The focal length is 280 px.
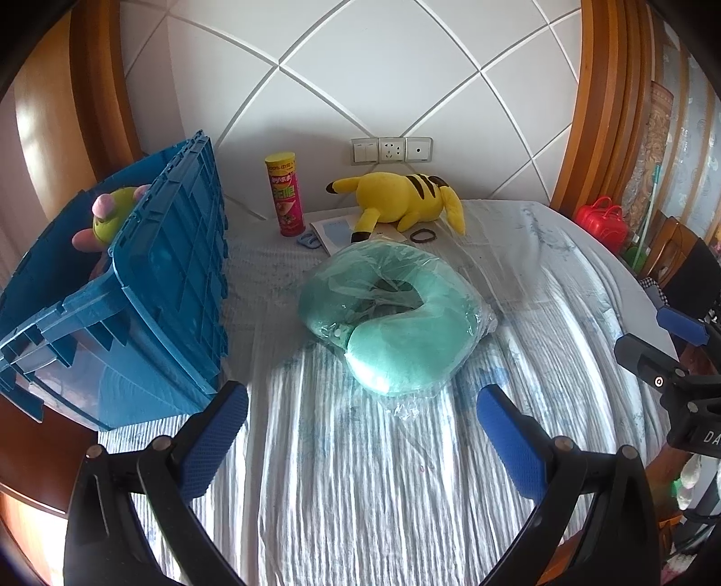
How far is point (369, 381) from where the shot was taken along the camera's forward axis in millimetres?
345

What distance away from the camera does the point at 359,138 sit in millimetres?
706

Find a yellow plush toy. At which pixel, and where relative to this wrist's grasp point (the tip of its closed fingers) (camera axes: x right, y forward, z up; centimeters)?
(399, 201), offset (9.3, 48.1, 27.6)

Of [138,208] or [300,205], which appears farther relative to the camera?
[300,205]

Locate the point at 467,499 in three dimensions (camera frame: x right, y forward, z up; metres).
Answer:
(0.142, 0.278, -0.257)

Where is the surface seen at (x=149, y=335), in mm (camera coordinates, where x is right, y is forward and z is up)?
(-209, 216, -31)

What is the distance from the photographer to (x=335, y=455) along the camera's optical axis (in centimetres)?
33.3

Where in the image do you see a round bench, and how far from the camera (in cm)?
[361, 473], 31.5 cm

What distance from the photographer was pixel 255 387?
1.316 ft

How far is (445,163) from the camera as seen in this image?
31.70 inches

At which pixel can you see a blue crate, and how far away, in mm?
[149,307], 179 mm

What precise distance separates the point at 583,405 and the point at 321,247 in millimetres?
641

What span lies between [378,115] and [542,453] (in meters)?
0.842

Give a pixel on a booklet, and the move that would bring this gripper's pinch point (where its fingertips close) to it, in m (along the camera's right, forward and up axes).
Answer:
(338, 230), offset (-0.051, 0.519, 0.213)

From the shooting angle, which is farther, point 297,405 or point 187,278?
point 297,405

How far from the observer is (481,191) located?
906 mm

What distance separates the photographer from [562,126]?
0.705 meters

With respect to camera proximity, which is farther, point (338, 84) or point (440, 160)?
point (440, 160)

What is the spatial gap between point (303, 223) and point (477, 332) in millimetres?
502

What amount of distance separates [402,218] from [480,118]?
490 mm

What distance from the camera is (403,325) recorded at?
0.359 meters

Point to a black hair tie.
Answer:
(424,235)

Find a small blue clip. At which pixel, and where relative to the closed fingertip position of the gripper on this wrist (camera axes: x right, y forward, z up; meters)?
[309,241], offset (-0.121, 0.513, 0.185)
